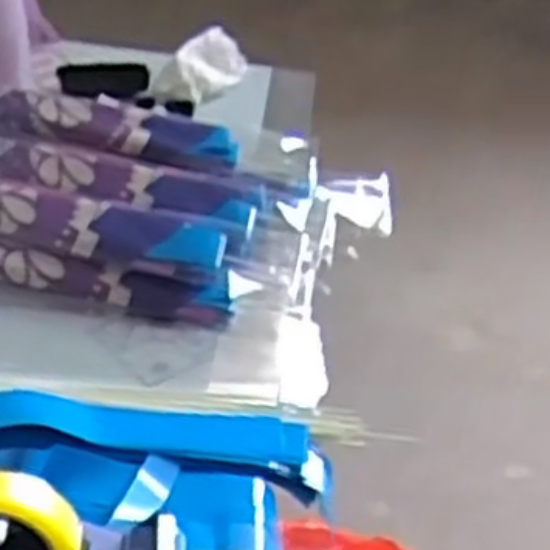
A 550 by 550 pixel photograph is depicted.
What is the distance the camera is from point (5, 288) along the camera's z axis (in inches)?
38.33

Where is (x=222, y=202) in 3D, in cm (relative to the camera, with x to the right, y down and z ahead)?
(-5.1, -7.0, 105.2)

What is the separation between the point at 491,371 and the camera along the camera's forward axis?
181.3cm

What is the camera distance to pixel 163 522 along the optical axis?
653mm

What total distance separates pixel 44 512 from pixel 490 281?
4.219 feet

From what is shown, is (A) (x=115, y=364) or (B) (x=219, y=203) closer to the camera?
(A) (x=115, y=364)

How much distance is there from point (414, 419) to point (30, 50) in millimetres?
892

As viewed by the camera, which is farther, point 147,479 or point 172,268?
point 172,268

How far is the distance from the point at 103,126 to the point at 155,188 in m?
0.129

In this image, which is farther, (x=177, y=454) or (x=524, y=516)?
(x=524, y=516)

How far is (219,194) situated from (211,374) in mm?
214

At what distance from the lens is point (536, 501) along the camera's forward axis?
1562 mm

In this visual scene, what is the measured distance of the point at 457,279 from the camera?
181.1 cm

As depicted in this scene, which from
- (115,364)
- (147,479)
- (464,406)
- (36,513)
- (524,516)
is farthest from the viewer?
(464,406)

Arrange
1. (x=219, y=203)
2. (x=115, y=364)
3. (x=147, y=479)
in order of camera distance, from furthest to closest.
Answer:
(x=219, y=203)
(x=115, y=364)
(x=147, y=479)

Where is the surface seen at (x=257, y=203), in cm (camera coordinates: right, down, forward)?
(-1.7, -7.0, 108.6)

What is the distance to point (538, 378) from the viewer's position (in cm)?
180.5

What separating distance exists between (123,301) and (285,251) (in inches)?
6.44

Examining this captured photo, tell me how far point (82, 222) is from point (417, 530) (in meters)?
0.721

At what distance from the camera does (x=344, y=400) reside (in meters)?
1.830

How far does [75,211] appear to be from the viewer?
101.3cm

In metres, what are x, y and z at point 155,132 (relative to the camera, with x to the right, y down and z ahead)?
(-0.126, -0.150, 1.148)

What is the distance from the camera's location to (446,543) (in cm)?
149.8
